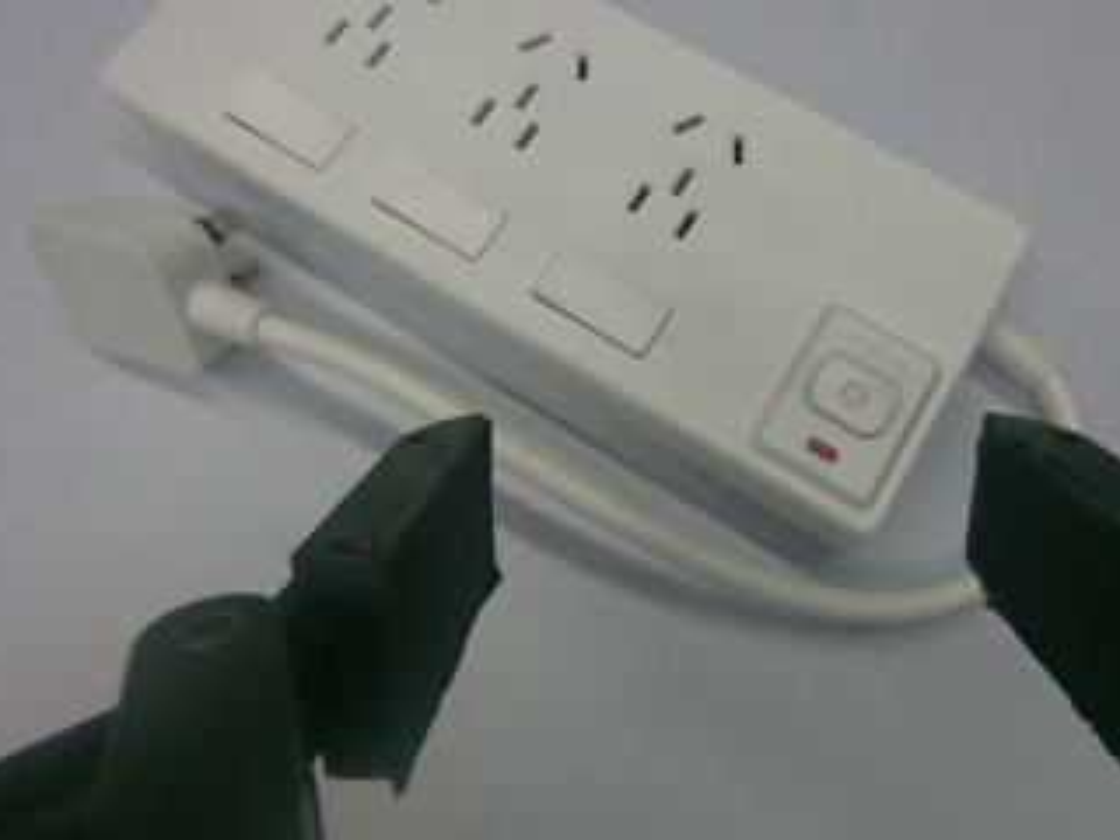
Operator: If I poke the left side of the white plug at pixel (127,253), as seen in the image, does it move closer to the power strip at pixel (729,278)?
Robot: yes
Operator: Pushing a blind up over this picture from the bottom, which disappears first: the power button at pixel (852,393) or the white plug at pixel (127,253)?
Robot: the power button
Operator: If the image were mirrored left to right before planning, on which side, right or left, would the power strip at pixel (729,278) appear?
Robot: left
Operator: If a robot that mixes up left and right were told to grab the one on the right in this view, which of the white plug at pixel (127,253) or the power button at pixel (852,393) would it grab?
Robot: the white plug
